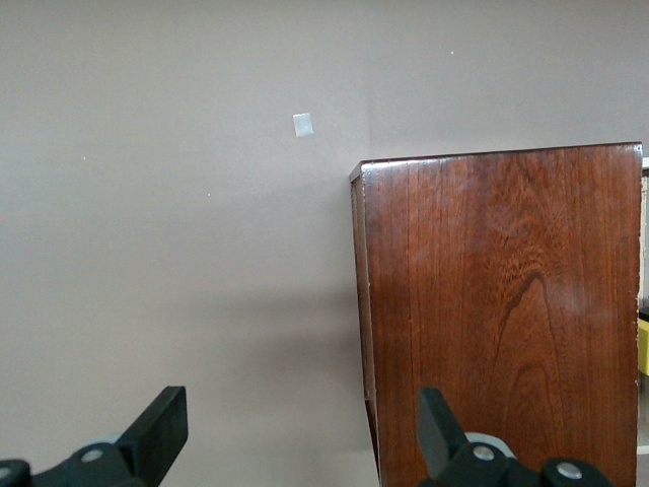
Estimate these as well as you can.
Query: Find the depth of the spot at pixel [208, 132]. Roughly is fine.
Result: 55 cm
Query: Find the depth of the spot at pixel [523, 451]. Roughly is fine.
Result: 39 cm
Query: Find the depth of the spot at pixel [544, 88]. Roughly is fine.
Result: 55 cm
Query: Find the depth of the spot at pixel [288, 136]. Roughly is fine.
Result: 55 cm
